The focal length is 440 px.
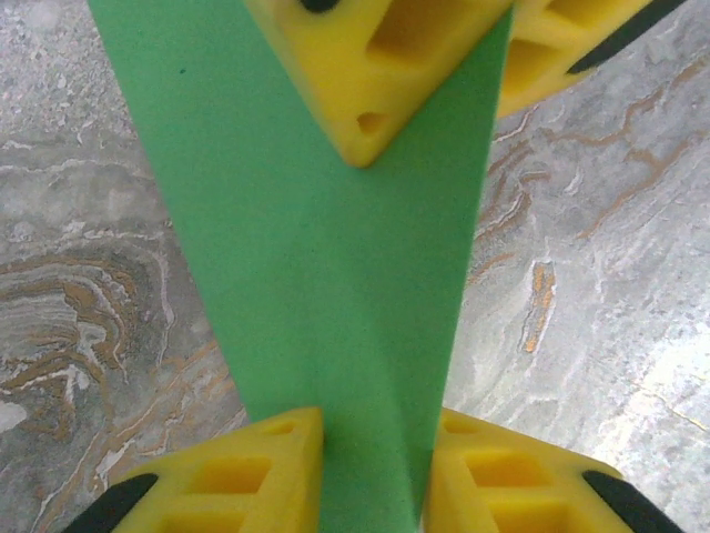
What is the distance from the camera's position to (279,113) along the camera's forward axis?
0.335 ft

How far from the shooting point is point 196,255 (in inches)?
4.63

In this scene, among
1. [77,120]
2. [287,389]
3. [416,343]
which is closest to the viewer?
[416,343]

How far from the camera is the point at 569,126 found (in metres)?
0.123

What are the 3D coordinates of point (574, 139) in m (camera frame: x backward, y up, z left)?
(-0.122, 0.036, -0.060)

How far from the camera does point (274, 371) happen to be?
105 millimetres

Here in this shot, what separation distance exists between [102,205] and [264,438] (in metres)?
0.089

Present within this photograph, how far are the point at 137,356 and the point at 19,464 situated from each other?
0.126 ft

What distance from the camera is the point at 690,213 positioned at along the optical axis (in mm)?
116

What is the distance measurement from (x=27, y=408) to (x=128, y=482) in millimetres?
74

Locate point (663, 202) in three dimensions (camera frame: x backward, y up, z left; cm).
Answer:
(-11.7, 1.8, -8.2)

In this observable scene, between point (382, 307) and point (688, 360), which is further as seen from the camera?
point (688, 360)

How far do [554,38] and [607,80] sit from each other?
8.9cm

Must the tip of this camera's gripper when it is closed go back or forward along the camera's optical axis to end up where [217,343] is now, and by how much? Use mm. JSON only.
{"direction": "forward", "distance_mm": 21}

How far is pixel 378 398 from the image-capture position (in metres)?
0.088

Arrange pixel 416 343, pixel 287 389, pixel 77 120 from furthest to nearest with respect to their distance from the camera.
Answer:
pixel 77 120 → pixel 287 389 → pixel 416 343

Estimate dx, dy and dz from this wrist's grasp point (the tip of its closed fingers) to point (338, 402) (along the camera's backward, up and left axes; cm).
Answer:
(-0.2, 0.6, 0.6)

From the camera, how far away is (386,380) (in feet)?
0.283

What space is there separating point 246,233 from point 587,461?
84 millimetres

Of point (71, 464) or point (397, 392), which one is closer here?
point (397, 392)

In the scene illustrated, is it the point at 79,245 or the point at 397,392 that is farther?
the point at 79,245

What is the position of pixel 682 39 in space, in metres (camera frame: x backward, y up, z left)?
(-0.127, 0.067, -0.095)

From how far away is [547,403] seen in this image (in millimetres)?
107

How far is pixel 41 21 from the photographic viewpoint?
0.139m

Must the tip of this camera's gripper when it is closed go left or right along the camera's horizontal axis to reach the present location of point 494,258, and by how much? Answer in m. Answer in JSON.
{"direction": "right", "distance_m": 0.034}

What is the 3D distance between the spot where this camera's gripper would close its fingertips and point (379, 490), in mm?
12

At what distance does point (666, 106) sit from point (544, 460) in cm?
11.2
